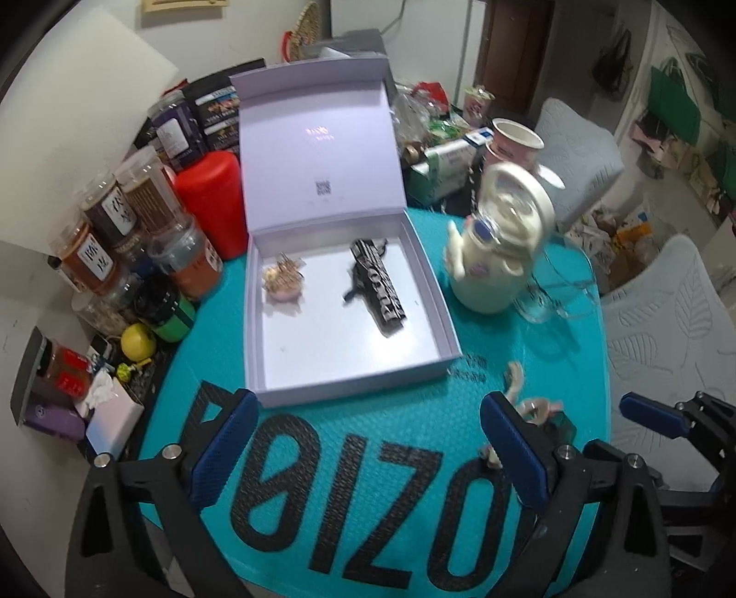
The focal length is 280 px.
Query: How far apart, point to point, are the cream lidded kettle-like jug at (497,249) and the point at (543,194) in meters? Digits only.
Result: 0.076
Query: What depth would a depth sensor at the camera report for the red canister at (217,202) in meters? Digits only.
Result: 0.322
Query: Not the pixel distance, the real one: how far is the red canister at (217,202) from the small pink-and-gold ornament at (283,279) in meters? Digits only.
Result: 0.146
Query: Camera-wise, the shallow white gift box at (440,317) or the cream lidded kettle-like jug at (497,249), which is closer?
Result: cream lidded kettle-like jug
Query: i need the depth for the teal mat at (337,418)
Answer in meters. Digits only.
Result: 0.298
